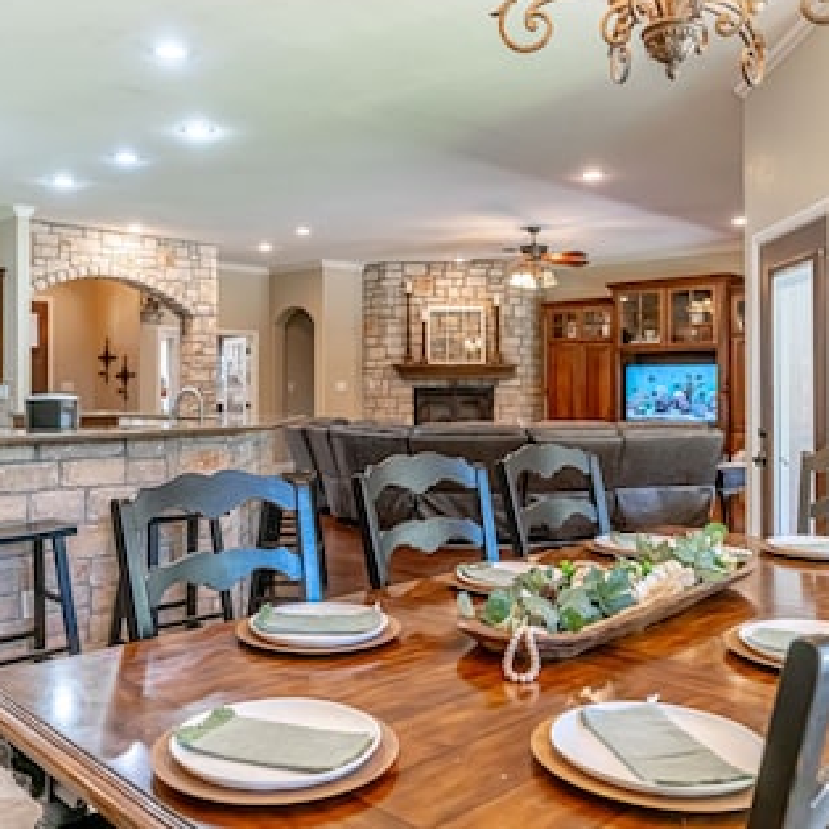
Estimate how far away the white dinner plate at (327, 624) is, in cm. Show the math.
Opposite edges: (247, 624), (389, 624)
Real span ≈ 25.3 cm
Apparent span = 389 - 247 = 142 px
Focal length ≈ 920 px
Depth = focal length · real span / apparent span = 920 · 25.3 / 142 = 163.9 cm
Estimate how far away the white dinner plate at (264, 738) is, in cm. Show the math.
Opposite edges: (170, 748), (383, 738)
Real span ≈ 26.9 cm
Apparent span = √((383 - 170)² + (748 - 738)²) = 213 px
Depth = focal length · real span / apparent span = 920 · 26.9 / 213 = 116.2 cm
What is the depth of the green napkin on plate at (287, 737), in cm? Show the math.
Opposite edges: (181, 725), (361, 758)
Real span ≈ 23.6 cm
Apparent span = √((361 - 181)² + (758 - 725)²) = 183 px
Depth = focal length · real span / apparent span = 920 · 23.6 / 183 = 118.6 cm
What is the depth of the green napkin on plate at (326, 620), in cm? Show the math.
Opposite edges: (252, 618), (385, 618)
Real span ≈ 25.1 cm
Apparent span = 385 - 252 = 133 px
Depth = focal length · real span / apparent span = 920 · 25.1 / 133 = 173.6 cm
